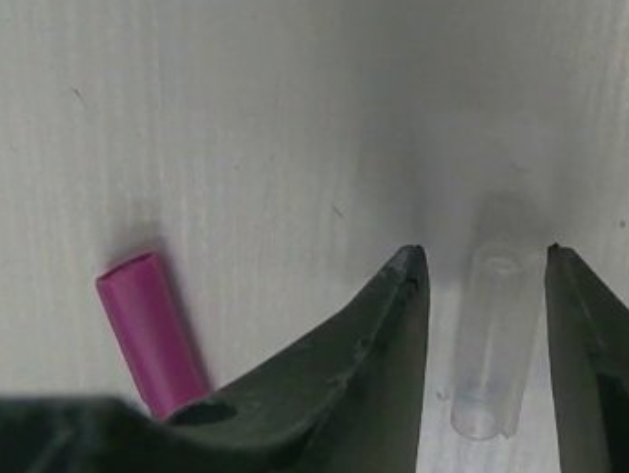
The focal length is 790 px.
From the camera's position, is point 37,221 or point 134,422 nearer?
point 134,422

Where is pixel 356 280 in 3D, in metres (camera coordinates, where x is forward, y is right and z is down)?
(0.163, 0.009, 0.009)

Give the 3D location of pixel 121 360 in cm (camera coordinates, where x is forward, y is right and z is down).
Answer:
(18.3, -3.9, 2.6)

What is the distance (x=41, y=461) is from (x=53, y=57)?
129mm

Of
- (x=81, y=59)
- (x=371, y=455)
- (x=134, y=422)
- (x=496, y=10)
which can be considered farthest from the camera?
(x=81, y=59)

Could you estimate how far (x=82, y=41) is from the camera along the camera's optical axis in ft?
0.498

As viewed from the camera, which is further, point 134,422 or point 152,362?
point 152,362

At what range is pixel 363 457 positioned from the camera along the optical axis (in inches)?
3.04

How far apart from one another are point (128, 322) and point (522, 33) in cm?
9.4

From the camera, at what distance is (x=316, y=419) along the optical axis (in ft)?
0.235

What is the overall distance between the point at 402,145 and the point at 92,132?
0.058 metres

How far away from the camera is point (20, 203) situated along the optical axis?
0.557 ft

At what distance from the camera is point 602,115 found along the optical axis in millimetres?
137

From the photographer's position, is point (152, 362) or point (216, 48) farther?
point (152, 362)

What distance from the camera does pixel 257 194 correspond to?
159 millimetres

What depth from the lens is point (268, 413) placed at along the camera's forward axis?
0.248 feet

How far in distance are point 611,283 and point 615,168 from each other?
0.082ft

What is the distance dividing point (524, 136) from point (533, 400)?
61 millimetres

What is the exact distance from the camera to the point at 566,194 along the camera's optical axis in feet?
0.478

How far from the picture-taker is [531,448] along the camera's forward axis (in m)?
0.174

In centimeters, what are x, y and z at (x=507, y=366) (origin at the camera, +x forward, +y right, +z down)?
(16.5, 4.1, 2.8)

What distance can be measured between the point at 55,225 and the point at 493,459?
0.104 metres

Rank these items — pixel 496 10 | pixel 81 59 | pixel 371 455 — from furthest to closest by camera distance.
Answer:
pixel 81 59 > pixel 496 10 > pixel 371 455
